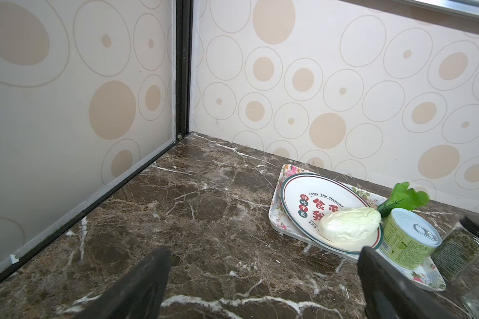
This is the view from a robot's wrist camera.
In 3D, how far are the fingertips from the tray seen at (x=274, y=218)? My estimate: 10.0 inches.
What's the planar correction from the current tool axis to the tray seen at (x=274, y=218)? It's 1.0 inches right and 6.6 inches down.
